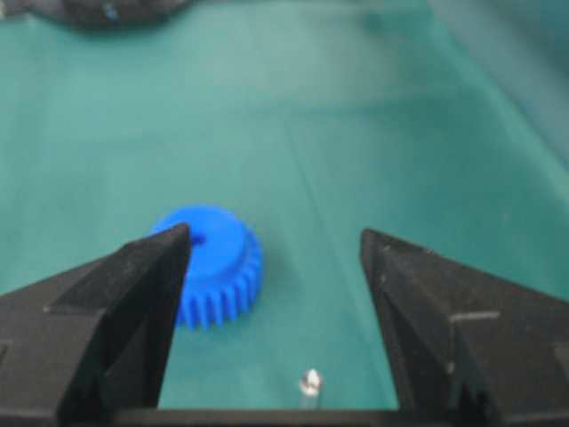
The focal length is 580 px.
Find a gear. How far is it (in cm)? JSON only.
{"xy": [214, 263], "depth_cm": 34.9}
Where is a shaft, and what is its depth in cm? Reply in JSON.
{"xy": [310, 382], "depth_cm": 29.2}
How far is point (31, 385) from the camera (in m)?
0.08
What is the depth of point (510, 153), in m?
0.49
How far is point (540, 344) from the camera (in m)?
0.09
